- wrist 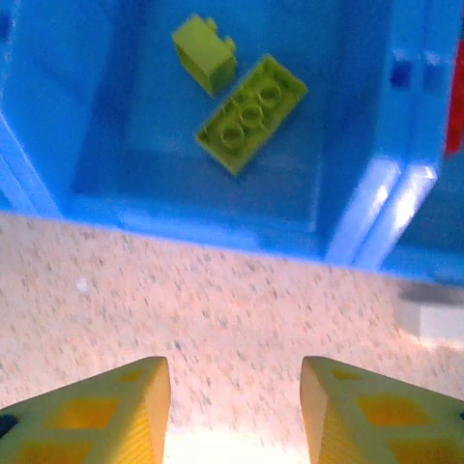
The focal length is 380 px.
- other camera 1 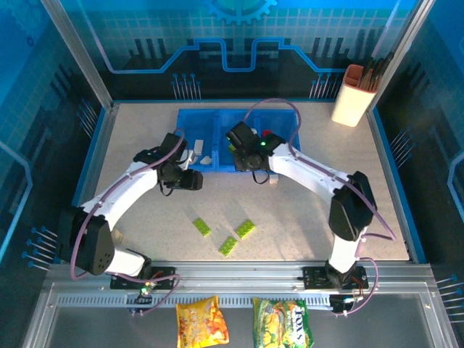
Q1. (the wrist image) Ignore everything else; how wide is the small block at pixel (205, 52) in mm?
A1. Maybe 42 mm.

